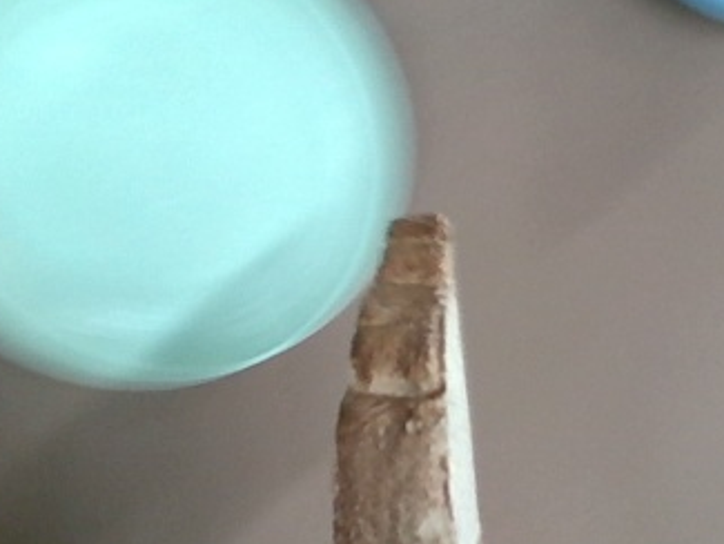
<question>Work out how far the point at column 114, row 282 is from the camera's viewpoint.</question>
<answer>15.9 inches</answer>
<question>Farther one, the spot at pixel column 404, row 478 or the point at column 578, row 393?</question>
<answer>The point at column 578, row 393</answer>
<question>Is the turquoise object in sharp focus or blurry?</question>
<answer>blurry</answer>
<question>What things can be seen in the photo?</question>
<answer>turquoise round object, brown and white tapered piece, bit of something blue, grey-brown surface</answer>
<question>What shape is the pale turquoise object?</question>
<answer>round, like a disc</answer>
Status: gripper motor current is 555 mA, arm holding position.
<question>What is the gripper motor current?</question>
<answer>The gripper motor current is 555 mA.</answer>
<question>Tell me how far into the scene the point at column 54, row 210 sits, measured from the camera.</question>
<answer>15.3 inches</answer>
